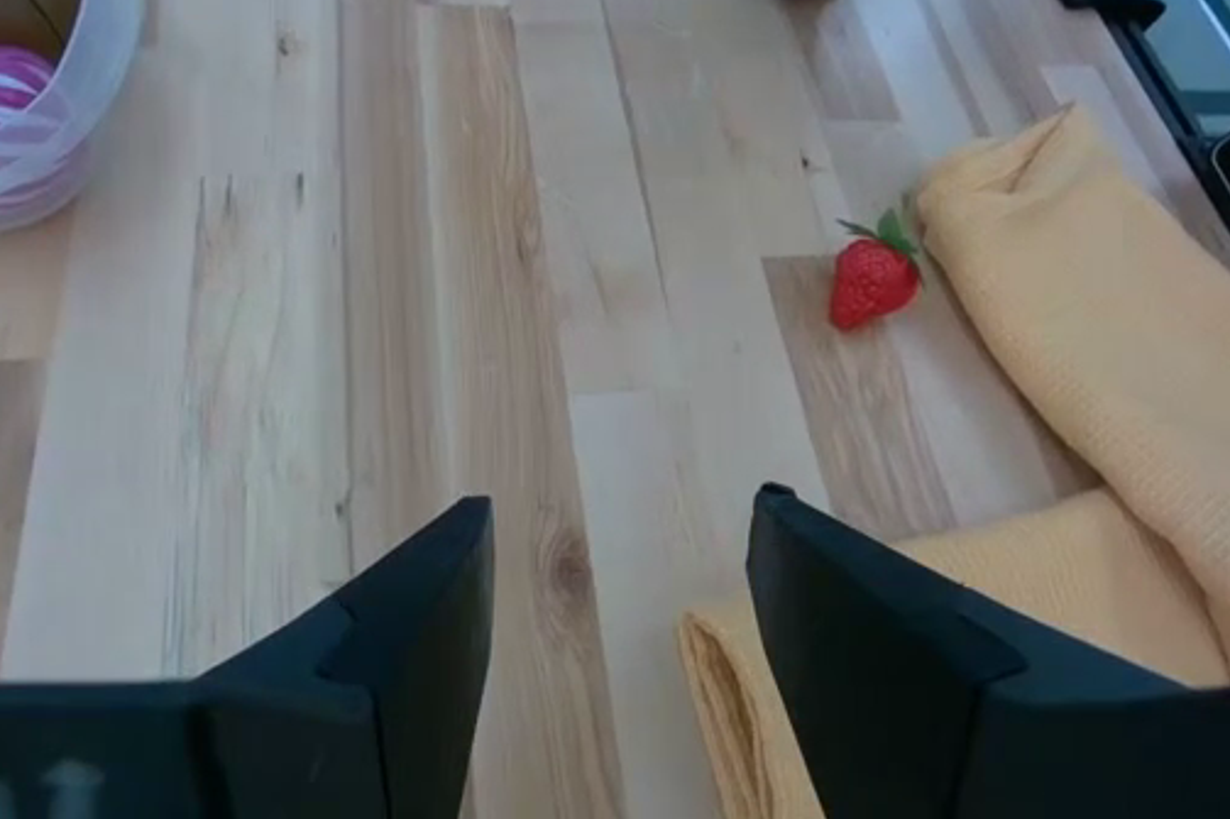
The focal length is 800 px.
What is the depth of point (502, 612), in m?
0.248
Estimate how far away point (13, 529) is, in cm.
24.2
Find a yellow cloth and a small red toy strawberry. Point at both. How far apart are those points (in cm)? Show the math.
Yellow cloth: pixel (1157, 365), depth ~ 29.8 cm
Small red toy strawberry: pixel (874, 262), depth ~ 29.3 cm
Offset across the image ~ 11.7 cm
Depth offset = 29.8 - 29.3 = 0.5 cm
Straight-line distance = sqrt(offset across the image**2 + depth offset**2) = sqrt(11.7**2 + 0.5**2) = 11.7 cm
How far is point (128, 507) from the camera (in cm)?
24.9
